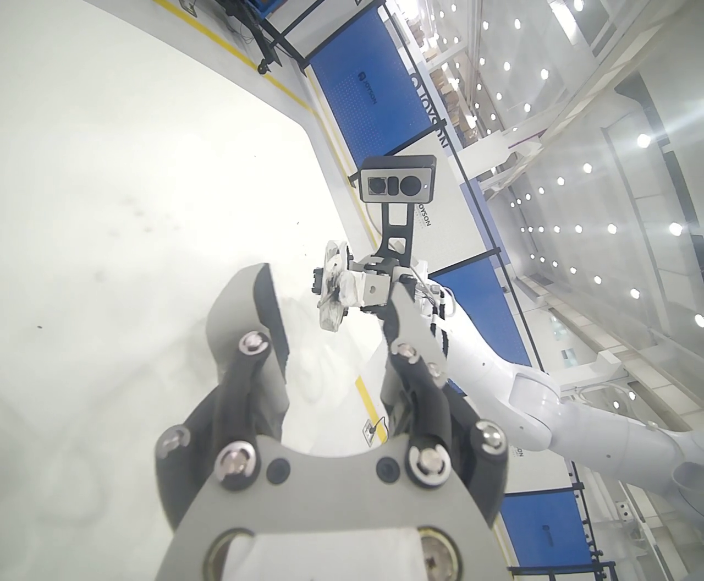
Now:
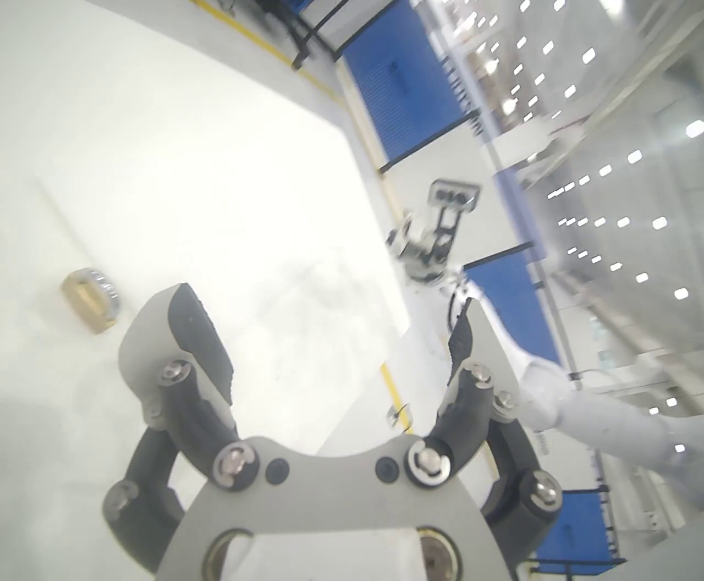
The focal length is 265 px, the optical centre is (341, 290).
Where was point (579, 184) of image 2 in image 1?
[538, 194]
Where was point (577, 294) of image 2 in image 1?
[539, 297]
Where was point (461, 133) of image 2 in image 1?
[427, 144]
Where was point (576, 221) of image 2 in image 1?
[535, 229]
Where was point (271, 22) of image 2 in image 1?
[235, 25]
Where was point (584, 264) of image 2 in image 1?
[544, 268]
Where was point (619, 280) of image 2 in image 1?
[576, 282]
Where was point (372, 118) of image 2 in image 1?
[340, 127]
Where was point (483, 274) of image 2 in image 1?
[453, 280]
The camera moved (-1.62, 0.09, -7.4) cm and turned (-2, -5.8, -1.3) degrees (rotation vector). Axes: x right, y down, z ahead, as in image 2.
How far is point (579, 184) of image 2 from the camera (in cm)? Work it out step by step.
In image 1: (538, 194)
Lens distortion: too large to triangulate
Estimated depth ~ 423.3 cm
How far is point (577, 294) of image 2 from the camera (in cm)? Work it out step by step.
In image 1: (539, 297)
Lens distortion: too large to triangulate
Estimated depth ~ 466.0 cm
